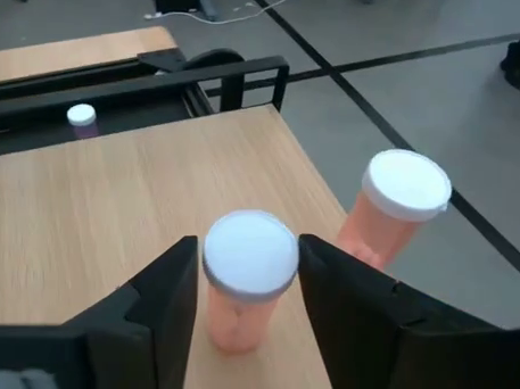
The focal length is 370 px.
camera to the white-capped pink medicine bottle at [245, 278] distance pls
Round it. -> Close to 10 centimetres.
